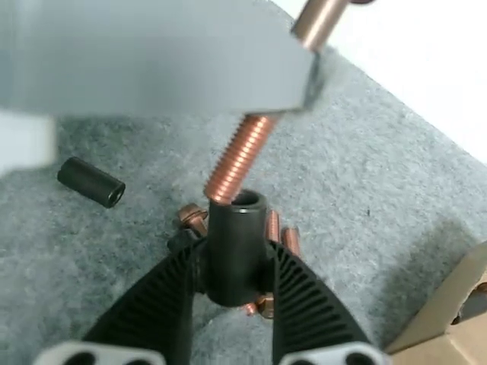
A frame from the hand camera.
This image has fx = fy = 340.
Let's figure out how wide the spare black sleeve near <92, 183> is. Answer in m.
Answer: 0.018 m
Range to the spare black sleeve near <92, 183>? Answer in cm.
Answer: 19.5 cm
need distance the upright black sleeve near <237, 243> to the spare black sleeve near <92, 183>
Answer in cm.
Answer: 12.1 cm
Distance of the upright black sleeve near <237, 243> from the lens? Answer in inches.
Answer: 4.4 in
